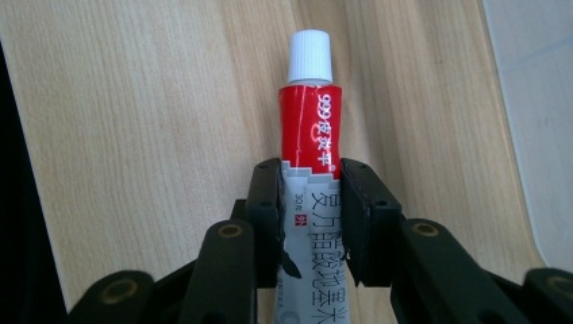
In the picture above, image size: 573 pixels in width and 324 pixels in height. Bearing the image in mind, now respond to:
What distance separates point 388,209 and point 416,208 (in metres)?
0.052

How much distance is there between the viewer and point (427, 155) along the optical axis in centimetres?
11.1

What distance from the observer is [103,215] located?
113mm

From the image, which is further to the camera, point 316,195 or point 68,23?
point 68,23

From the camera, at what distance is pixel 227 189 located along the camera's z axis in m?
0.112

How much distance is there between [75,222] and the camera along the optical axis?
0.369 feet

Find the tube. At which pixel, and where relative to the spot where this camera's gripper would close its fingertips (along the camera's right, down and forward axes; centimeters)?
(310, 115), offset (-0.2, -1.9, -3.1)

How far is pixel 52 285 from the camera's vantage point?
11.8 centimetres

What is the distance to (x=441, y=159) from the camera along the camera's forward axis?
0.365 feet

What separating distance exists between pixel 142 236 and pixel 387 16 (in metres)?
0.126

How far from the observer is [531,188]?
111 millimetres

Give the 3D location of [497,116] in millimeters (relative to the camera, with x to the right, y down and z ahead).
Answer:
(81, -17, 111)

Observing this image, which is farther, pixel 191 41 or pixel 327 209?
pixel 191 41

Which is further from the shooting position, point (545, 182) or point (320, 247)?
point (545, 182)

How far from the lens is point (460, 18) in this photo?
0.111m

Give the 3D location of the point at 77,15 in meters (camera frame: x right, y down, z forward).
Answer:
(-0.080, -0.057, 0.113)

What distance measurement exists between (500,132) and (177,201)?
0.414 feet

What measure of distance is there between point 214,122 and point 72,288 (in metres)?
0.084
